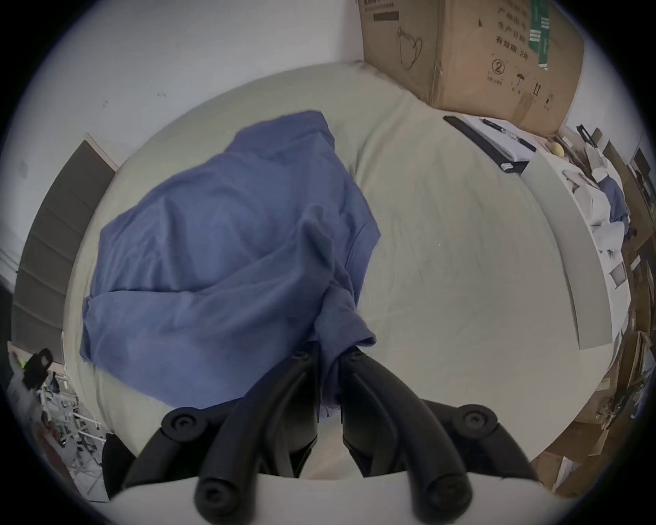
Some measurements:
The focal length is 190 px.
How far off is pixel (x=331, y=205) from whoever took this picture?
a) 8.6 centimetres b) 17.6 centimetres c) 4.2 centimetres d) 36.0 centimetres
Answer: b)
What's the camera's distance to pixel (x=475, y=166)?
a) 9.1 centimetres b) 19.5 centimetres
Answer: b)
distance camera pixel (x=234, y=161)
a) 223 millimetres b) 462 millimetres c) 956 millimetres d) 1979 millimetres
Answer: a)
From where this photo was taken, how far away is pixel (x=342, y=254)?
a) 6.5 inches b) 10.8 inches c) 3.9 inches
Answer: a)
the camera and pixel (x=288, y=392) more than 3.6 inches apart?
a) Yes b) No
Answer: b)
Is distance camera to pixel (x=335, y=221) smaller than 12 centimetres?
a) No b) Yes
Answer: a)
